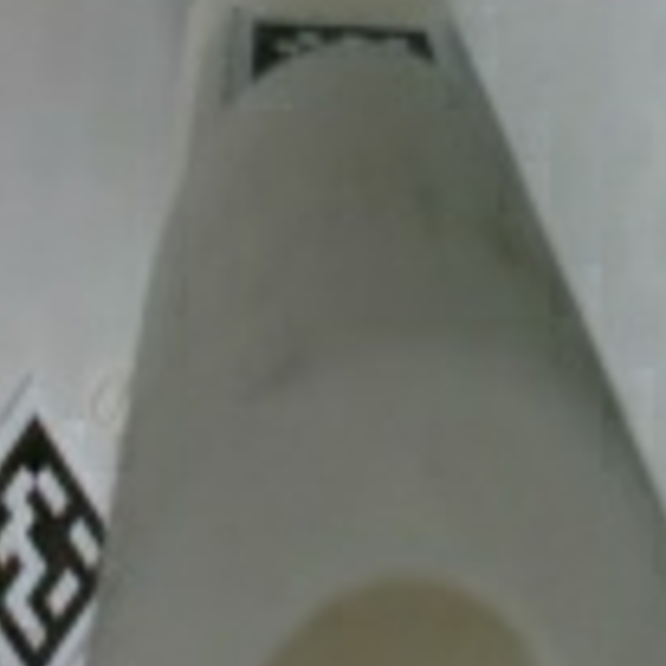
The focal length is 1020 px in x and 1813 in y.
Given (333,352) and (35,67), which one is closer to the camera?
(333,352)

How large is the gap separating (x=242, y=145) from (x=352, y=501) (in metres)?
0.031

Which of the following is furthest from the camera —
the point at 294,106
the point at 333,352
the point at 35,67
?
the point at 35,67

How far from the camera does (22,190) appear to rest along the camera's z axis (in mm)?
157

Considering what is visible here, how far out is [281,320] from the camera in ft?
0.213

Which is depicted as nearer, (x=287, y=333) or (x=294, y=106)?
(x=287, y=333)

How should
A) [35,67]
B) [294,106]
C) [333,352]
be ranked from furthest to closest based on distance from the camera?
[35,67] → [294,106] → [333,352]

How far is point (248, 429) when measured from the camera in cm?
6.1

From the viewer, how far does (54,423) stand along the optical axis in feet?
0.546

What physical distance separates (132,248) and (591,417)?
0.108 m

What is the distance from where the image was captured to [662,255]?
16.8cm

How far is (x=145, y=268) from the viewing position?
16.1 cm

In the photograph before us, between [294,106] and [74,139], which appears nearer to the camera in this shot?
[294,106]

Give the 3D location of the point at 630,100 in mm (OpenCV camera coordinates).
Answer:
(47, -21, 162)

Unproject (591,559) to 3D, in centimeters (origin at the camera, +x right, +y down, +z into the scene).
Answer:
(1.6, 0.8, 6.4)

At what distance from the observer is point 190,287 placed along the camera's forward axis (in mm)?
79

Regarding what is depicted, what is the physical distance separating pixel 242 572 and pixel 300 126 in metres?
0.027

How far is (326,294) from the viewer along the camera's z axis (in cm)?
6.5

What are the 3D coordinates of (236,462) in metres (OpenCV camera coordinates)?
(-0.006, 0.004, 0.061)

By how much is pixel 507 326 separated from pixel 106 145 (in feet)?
0.343

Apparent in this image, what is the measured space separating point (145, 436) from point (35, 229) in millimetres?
95

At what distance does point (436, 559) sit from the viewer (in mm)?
63
